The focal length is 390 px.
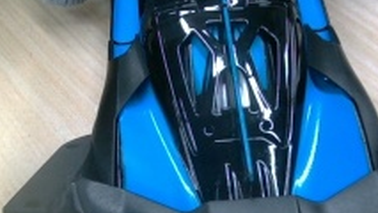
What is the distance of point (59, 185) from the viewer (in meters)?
0.07

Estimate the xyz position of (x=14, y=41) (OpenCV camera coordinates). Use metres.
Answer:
(-0.062, -0.023, 0.142)

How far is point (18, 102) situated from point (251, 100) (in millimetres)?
84

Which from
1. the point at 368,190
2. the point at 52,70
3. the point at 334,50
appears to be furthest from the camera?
the point at 52,70

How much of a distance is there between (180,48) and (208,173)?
1.11 inches

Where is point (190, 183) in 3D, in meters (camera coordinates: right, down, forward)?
(0.000, 0.014, 0.068)

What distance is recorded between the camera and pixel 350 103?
76 millimetres

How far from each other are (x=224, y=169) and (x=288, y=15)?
0.04 meters

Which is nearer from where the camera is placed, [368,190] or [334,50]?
[368,190]

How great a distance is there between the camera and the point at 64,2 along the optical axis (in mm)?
136

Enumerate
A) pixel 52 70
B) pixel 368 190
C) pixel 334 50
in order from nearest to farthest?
1. pixel 368 190
2. pixel 334 50
3. pixel 52 70

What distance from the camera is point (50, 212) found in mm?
61

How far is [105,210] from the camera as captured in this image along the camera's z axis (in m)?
0.06

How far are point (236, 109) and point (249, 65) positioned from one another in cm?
1.1

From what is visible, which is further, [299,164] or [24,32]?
[24,32]

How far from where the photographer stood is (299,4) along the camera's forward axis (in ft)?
0.32

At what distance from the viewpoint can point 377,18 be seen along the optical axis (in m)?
0.14

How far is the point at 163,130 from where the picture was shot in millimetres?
75

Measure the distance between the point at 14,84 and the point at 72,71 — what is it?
0.062 ft

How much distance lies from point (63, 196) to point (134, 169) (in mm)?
13

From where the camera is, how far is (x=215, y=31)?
8.3 centimetres

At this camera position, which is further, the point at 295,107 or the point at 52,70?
the point at 52,70

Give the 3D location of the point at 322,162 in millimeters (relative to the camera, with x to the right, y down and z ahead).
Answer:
(24, 10, 69)
